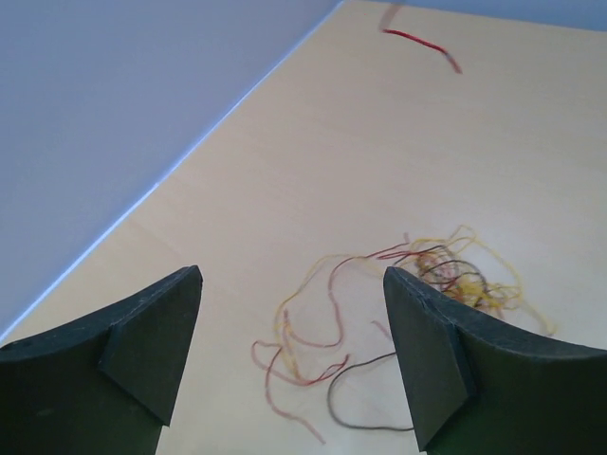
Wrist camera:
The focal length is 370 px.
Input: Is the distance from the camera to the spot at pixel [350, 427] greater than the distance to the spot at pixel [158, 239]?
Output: no
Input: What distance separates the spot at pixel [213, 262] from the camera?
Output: approx. 48.3 centimeters
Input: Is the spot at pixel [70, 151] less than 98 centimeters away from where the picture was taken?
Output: yes
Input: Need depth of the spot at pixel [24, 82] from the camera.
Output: approx. 41.3 centimeters
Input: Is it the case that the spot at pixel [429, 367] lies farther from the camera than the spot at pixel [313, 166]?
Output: no
